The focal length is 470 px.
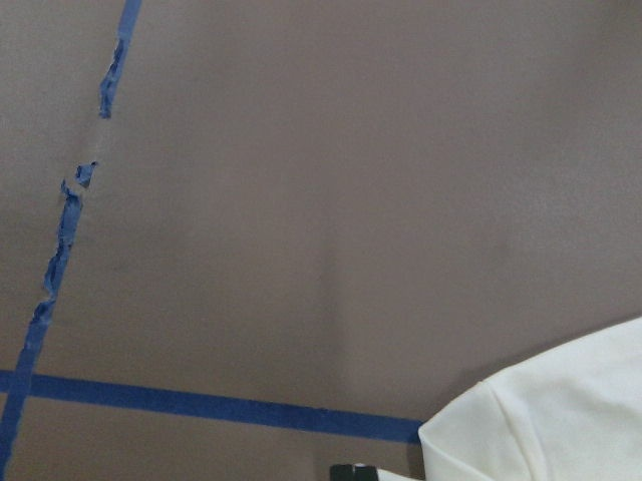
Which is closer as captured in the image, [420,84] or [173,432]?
[173,432]

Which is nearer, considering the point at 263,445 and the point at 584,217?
the point at 263,445

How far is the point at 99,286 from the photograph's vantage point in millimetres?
231

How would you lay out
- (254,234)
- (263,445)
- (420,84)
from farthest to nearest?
1. (420,84)
2. (254,234)
3. (263,445)

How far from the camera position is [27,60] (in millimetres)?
275

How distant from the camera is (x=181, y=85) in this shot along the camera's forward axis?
26.8cm

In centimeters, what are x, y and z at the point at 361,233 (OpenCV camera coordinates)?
(2.0, -0.5, 23.8)

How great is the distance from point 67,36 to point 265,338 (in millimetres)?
220

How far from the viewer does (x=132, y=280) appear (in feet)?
0.761

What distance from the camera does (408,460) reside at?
0.204 metres

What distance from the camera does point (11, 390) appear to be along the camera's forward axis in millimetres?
216

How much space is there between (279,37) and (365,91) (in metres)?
0.063

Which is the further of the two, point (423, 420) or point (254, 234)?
point (254, 234)

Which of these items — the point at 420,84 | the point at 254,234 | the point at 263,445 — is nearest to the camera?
the point at 263,445

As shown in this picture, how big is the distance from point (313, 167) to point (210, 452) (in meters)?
0.147

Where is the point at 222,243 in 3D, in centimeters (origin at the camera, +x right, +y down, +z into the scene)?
(-5.1, 0.0, 23.8)

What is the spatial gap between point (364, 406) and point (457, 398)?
42 mm

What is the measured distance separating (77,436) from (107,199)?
11.6cm

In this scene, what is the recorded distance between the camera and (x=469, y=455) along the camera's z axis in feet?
0.664

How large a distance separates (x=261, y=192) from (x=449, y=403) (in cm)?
13.8

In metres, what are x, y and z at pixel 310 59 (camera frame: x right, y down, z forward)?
(-0.006, -0.107, 0.272)

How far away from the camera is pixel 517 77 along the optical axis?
0.267 meters

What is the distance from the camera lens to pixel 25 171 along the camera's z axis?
0.825 feet
